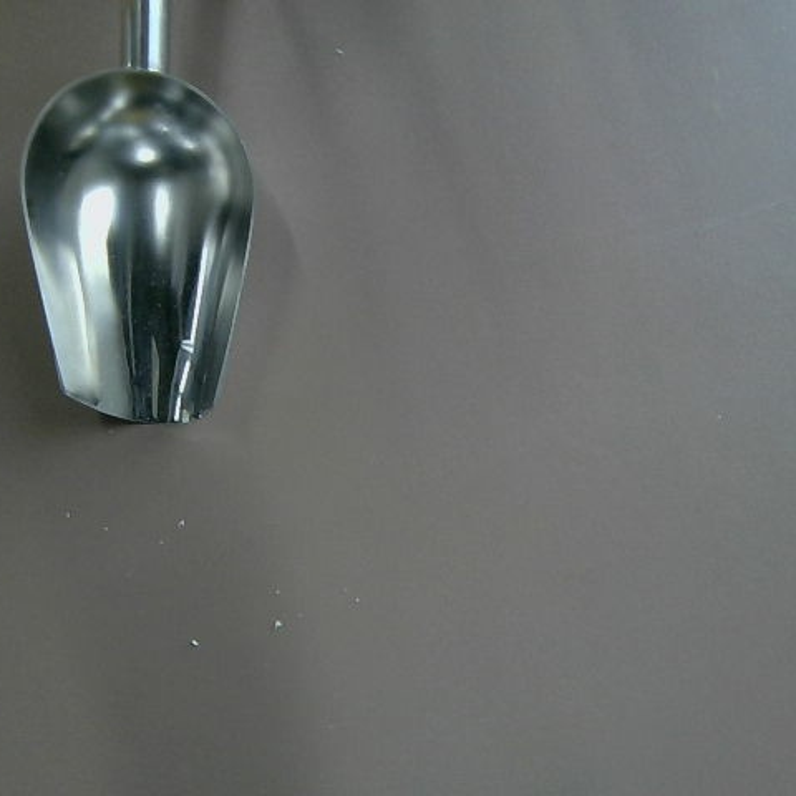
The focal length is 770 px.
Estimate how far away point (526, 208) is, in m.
0.35
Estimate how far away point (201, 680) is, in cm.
35.4
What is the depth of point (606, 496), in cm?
34.8
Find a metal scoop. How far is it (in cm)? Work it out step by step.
Position in the image: (136, 165)
Edge pixels: (25, 211), (251, 211)
Apparent span = 251 − 25 = 226 px
True span ≈ 9.2 cm
Distance = focal length × true span / apparent span = 770 × 9.2 / 226 = 31.3 cm
